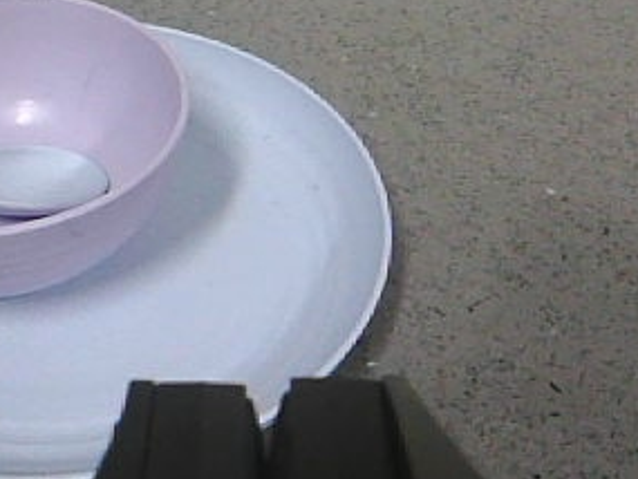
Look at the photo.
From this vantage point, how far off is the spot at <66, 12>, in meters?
0.396 m or so.
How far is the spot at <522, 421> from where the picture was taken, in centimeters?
About 35.2 cm from the camera.
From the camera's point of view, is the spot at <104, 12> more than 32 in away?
no
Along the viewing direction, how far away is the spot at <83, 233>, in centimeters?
31.9 cm.
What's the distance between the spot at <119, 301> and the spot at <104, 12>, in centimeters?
10.7 cm or so.
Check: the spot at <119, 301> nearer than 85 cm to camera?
yes
